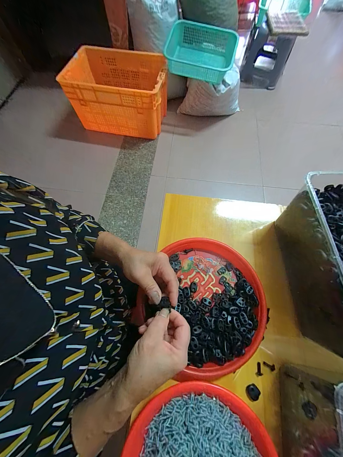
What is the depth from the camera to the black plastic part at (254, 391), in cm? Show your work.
Edge pixels: (247, 385), (258, 400)
Real span parallel to the image plane ~ 3.1 cm
Span in pixels = sqrt((258 - 247)**2 + (400 - 385)**2) = 19 px
Focal length ~ 170 px
Depth = focal length * real span / span in pixels = 170 * 3.1 / 19 = 27.7 cm
